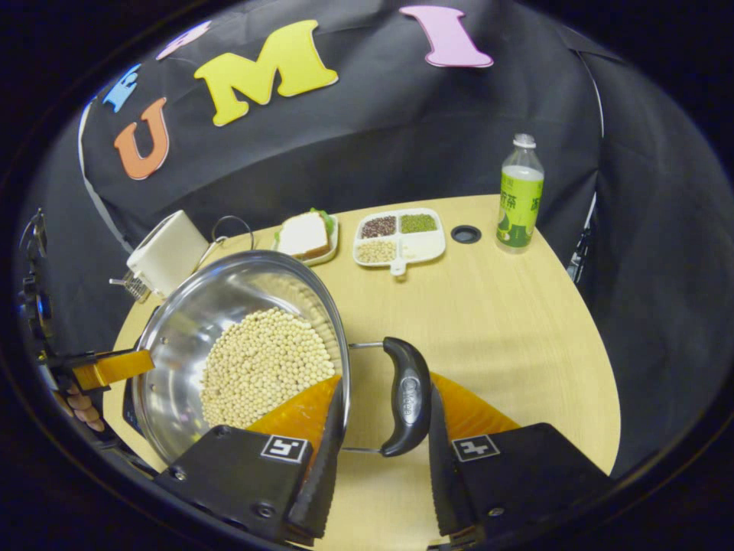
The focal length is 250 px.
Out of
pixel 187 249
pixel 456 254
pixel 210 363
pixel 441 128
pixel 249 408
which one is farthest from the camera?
pixel 187 249

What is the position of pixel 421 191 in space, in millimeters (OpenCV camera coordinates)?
(148, -263, 632)

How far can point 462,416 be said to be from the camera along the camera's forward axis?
3.31 inches

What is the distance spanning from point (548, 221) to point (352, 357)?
0.741 metres

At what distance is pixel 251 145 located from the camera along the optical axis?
517 millimetres

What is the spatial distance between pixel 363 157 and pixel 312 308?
512 millimetres

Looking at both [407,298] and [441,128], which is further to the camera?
[441,128]

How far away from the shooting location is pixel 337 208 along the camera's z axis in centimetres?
68.1

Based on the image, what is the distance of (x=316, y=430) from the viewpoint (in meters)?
0.080

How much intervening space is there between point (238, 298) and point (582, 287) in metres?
1.084

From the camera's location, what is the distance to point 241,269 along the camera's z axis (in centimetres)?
23.5

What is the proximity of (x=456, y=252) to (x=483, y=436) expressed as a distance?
35.5 cm

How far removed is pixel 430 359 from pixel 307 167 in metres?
0.587

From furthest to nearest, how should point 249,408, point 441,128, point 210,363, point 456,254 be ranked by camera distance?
1. point 441,128
2. point 456,254
3. point 210,363
4. point 249,408

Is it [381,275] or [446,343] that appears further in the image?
[381,275]

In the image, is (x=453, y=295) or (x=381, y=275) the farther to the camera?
(x=381, y=275)

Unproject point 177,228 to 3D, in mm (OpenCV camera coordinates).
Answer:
(-518, -147, 510)

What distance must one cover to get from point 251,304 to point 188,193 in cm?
65.2

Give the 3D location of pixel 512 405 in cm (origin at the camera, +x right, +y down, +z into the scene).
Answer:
(15.6, 15.9, 19.7)

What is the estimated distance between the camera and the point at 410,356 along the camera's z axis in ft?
0.401

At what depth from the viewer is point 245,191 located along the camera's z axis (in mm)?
622

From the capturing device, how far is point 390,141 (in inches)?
20.65

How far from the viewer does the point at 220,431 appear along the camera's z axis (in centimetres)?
6.2
